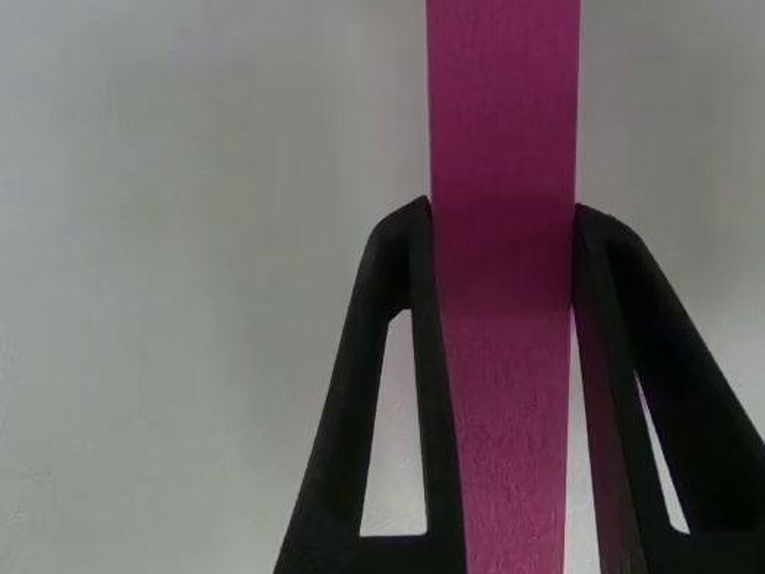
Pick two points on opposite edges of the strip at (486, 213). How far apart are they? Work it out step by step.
True size ≈ 1.8 cm
Edges: (432, 213), (574, 213)
Apparent size = 574 - 432 = 142 px
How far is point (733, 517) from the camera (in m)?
0.088
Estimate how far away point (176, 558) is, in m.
0.171
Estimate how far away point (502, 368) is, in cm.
12.5
